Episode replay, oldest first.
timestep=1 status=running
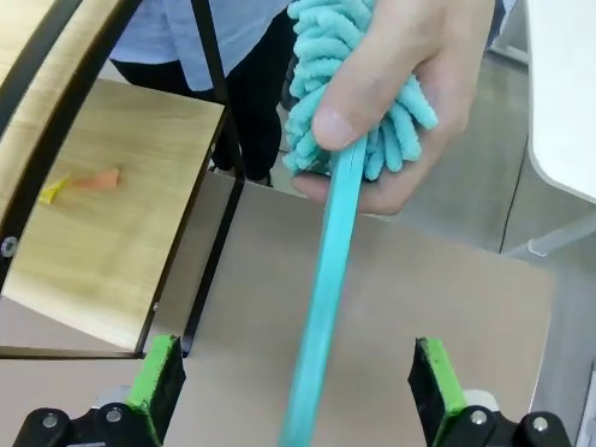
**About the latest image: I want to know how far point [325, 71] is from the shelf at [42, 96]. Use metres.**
It comes to 0.107 m.

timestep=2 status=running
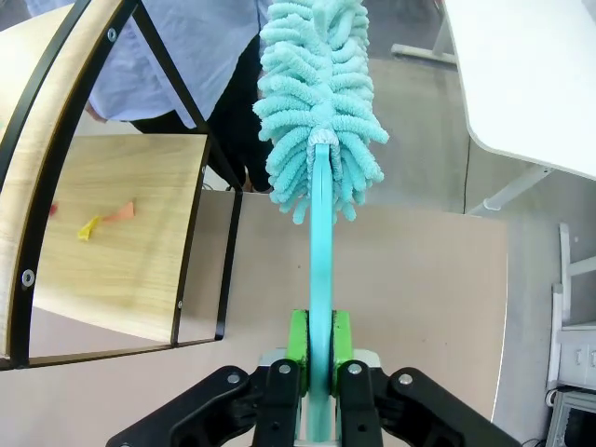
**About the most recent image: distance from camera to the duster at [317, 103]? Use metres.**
0.148 m, roughly.

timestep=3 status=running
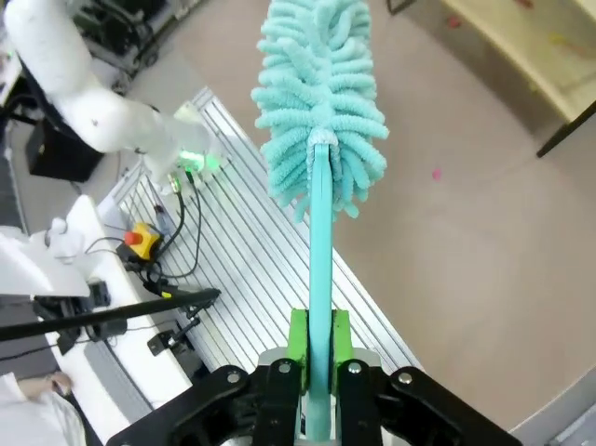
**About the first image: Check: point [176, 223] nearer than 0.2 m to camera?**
no

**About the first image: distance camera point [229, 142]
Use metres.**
Roughly 0.395 m from the viewpoint.

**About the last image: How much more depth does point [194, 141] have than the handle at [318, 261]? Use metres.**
Approximately 0.672 m.

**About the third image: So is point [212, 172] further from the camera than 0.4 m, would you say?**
yes

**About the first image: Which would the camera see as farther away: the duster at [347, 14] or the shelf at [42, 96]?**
The more distant is the duster.

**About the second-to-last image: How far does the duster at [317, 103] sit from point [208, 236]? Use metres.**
The distance is about 0.340 m.

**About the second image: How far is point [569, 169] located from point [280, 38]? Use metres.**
About 0.615 m apart.

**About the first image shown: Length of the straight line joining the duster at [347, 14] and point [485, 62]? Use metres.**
About 1.662 m, straight-line.

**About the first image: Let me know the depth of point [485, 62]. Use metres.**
1.551 m, roughly.

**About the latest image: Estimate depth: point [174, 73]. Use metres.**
Depth: 1.868 m.

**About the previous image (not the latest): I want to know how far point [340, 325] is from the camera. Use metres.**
0.139 m or so.

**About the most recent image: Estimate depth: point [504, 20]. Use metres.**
The camera is 0.353 m from point [504, 20].

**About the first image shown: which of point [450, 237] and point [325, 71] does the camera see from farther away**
Point [450, 237], by depth.

